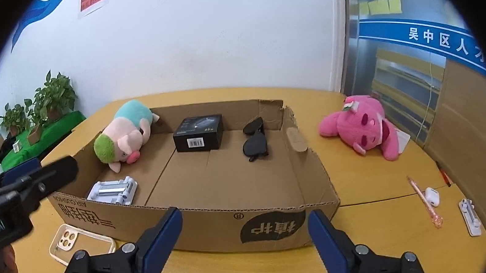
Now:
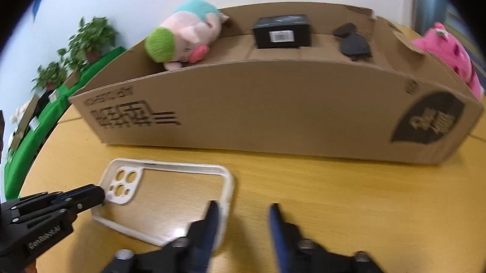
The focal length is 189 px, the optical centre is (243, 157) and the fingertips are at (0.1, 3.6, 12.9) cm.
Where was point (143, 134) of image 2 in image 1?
[94, 228]
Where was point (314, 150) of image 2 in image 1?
[195, 248]
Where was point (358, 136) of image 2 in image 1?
[215, 241]
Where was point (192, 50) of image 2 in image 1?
[128, 155]
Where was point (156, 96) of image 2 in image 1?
[100, 211]
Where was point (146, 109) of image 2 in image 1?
[95, 216]
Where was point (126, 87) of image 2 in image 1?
[82, 202]
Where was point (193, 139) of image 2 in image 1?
[121, 235]
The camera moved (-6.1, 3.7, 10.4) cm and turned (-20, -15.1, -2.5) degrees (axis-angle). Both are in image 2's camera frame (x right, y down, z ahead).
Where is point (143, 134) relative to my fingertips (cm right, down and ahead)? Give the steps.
In image 1: (94, 228)
Lens distortion: too large to triangulate
Depth ≈ 17.5 cm
Right of the camera ≈ -10.4 cm
Down from the camera ≈ -2.4 cm
Offset = (right, down, depth) - fingertips = (-10.4, -2.4, 17.5) - (0.1, 3.6, 12.9) = (-10.5, -6.0, 4.6) cm
If I closed now, would that point be between the fingertips? no
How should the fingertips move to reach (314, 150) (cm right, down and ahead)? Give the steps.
In image 1: (195, 248)
Lens distortion: too large to triangulate
Depth ≈ 14.2 cm
Right of the camera ≈ 5.6 cm
Down from the camera ≈ -0.6 cm
Offset = (right, down, depth) - fingertips = (5.6, -0.6, 14.2) - (0.1, 3.6, 12.9) = (5.5, -4.2, 1.3) cm
If I closed now, would that point be between the fingertips? no
